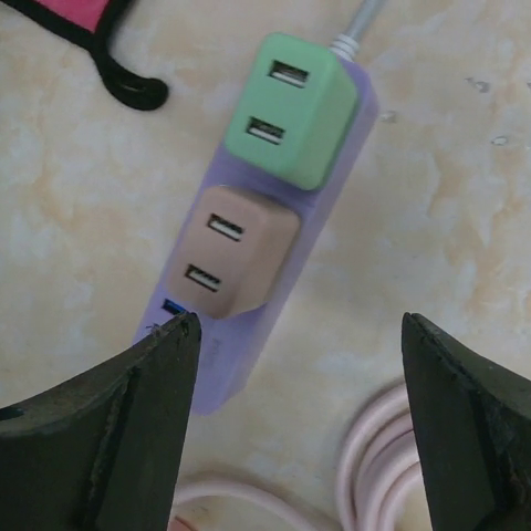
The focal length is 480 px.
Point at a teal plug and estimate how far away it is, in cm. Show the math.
Pixel: (290, 122)
Edges: (270, 172), (321, 46)
Apparent span = sqrt((321 - 270)^2 + (172 - 46)^2) = 136 px
Physical span ≈ 3.9 cm
Depth = focal length * physical span / apparent span = 480 * 3.9 / 136 = 13.8 cm
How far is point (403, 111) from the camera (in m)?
0.206
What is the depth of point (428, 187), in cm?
20.6
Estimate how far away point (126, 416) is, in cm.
8.7
